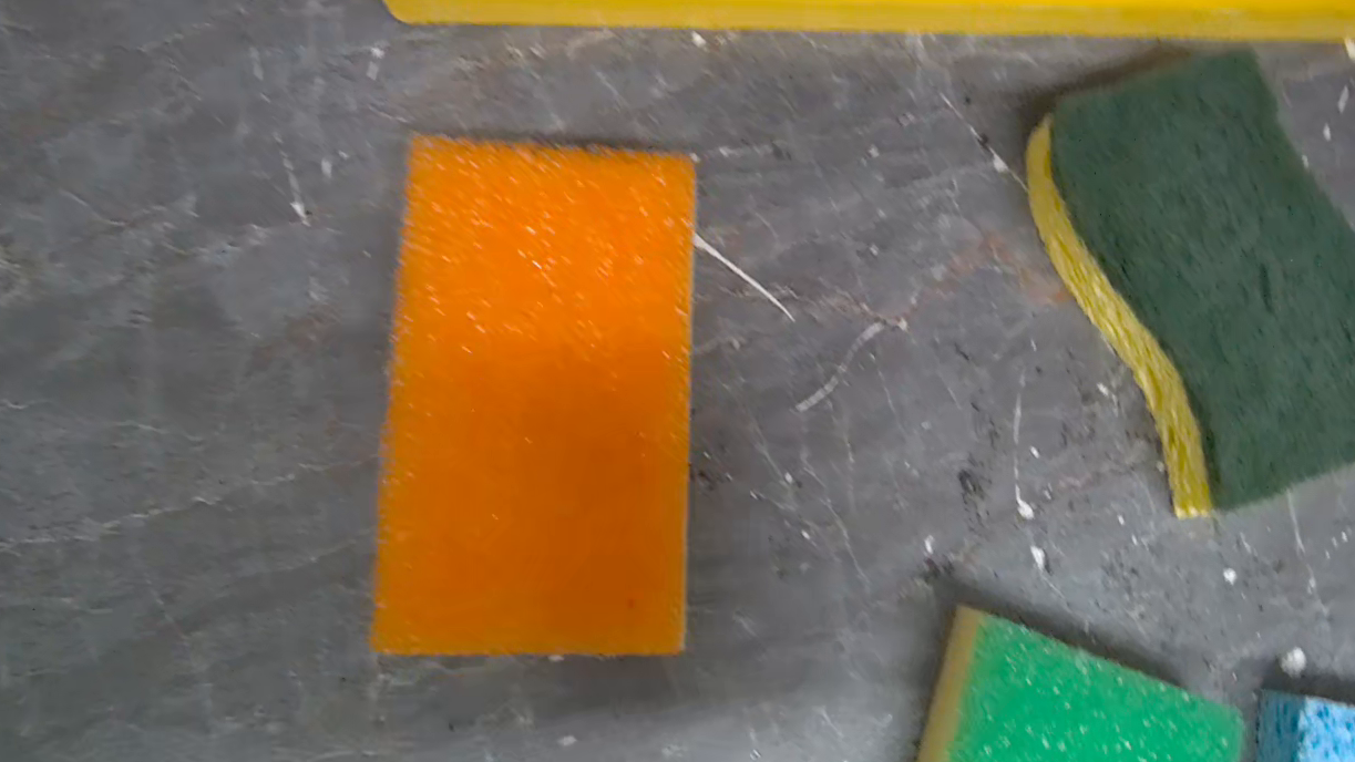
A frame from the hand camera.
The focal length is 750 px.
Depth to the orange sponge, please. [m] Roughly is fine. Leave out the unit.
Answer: 0.18
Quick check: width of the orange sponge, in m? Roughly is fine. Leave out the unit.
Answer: 0.07
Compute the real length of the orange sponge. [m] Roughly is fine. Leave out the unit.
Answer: 0.11
